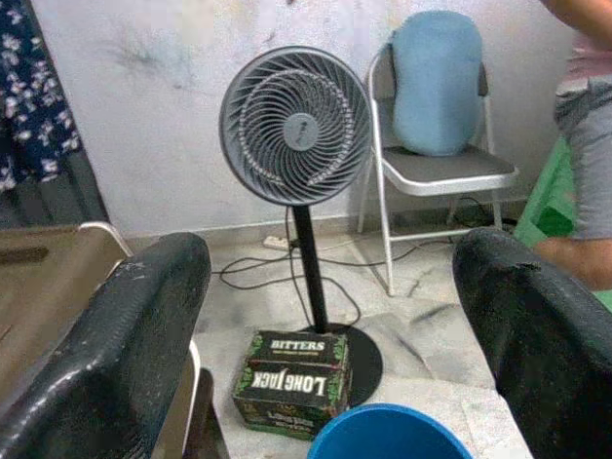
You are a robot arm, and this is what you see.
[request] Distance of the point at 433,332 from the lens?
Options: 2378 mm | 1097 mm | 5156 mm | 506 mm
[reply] 1097 mm
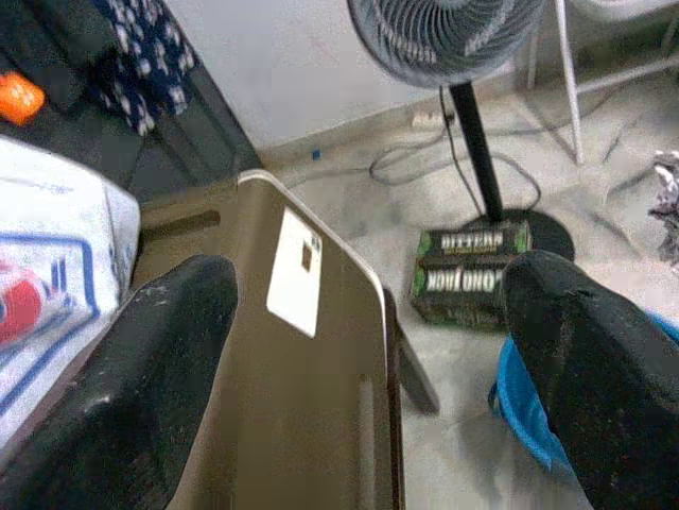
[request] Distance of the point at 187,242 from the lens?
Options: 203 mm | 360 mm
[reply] 360 mm
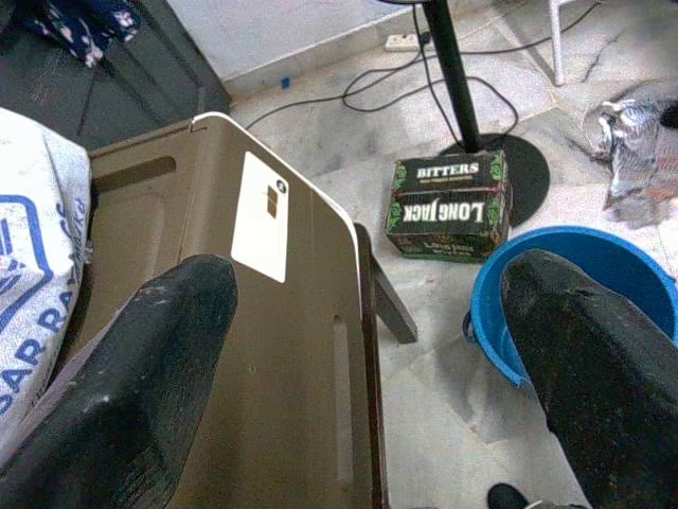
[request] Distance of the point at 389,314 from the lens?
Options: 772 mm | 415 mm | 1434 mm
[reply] 772 mm
